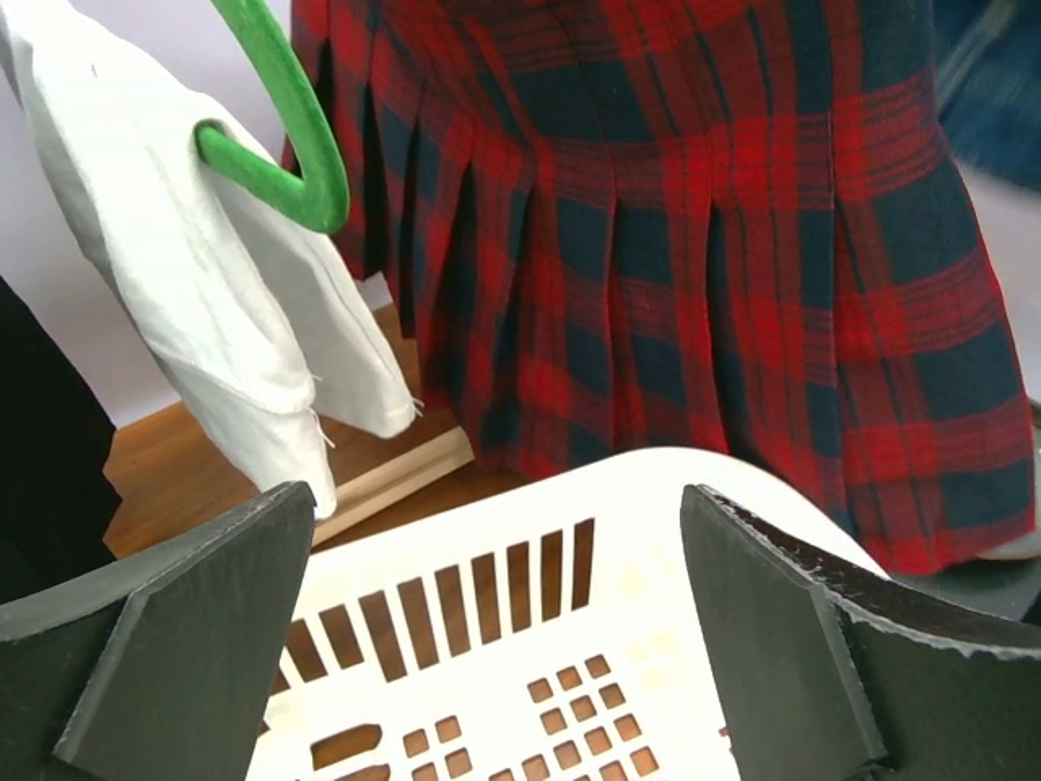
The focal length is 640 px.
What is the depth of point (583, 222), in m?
0.376
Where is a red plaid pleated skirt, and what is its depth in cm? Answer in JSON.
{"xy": [683, 244], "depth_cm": 34.3}
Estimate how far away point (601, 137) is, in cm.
33.8
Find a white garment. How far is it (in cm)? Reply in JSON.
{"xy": [213, 293], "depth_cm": 23.7}
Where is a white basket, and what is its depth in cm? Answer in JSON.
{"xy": [537, 619], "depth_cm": 44.1}
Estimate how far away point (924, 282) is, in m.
0.306
